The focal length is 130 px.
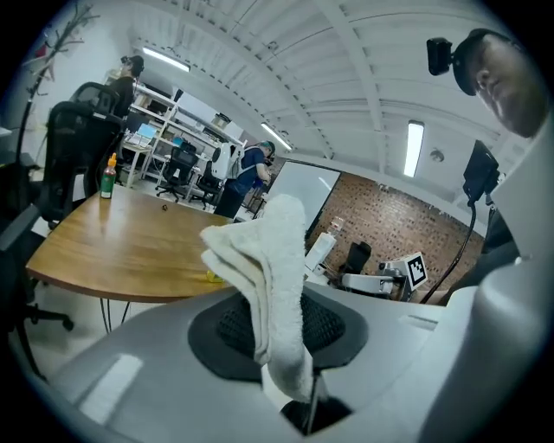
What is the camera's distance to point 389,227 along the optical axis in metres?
2.209

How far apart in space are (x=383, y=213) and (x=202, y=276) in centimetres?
322.5

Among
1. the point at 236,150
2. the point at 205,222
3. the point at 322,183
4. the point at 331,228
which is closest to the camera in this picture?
the point at 205,222

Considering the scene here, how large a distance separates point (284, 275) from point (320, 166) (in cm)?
198.0

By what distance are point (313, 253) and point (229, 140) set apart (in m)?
3.599

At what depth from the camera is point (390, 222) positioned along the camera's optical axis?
7.270ft

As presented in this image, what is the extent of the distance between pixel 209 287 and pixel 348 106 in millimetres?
2857

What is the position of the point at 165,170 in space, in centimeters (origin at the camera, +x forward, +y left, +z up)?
(195.4, 211.6, 93.4)

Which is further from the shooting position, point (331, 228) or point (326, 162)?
point (326, 162)

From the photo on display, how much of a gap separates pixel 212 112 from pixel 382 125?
14.121ft

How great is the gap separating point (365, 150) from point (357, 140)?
34.5 cm

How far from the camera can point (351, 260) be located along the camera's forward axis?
7.705ft

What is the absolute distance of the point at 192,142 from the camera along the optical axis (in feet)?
9.310

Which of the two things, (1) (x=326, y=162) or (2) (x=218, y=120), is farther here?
(1) (x=326, y=162)

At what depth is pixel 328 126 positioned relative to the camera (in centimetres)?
245.2

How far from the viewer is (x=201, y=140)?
2.840 metres

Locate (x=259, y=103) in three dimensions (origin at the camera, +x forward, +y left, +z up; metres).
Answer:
(2.696, 0.464, 3.012)

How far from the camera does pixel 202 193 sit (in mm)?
2867

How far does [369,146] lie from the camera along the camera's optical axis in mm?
2268

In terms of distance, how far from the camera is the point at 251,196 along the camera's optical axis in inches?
183.85

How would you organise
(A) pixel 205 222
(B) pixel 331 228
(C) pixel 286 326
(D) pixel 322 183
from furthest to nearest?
(B) pixel 331 228
(D) pixel 322 183
(A) pixel 205 222
(C) pixel 286 326

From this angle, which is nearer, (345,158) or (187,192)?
(187,192)

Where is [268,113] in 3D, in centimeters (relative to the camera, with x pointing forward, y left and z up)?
(303.0, 23.5, 294.2)
